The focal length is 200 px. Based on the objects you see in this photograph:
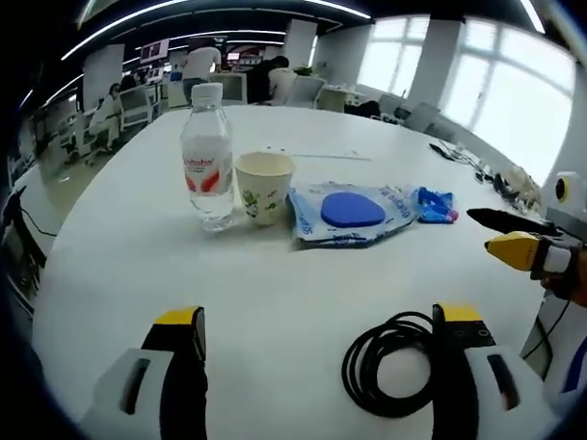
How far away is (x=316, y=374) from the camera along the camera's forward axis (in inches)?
5.52

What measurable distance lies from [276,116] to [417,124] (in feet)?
5.539

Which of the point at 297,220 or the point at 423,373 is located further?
the point at 297,220

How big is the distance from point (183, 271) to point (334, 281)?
0.566 ft

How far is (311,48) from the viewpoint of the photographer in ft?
13.308

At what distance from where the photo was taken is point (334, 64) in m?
4.097

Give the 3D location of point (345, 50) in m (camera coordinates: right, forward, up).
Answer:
(1.144, 3.589, 4.171)

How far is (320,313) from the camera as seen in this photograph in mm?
188

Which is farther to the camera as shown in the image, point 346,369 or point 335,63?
point 335,63

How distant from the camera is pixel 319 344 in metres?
0.163

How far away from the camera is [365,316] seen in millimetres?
187

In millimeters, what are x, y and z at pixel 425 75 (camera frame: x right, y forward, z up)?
(1821, 1905, 2107)

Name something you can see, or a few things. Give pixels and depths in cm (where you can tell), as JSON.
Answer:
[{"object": "white round table", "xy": [110, 273]}, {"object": "coiled black cable", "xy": [393, 359]}, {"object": "small blue wrapper", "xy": [435, 204], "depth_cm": 35.7}, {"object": "clear water bottle", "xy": [205, 158]}, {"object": "paper cup", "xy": [262, 185], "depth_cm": 22.1}]

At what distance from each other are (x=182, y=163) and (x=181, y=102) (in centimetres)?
500.3

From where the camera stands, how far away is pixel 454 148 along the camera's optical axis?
3.438 feet

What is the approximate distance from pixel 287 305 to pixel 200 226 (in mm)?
155

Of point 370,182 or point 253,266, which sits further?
point 370,182

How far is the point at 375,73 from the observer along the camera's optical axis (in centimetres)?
296.5
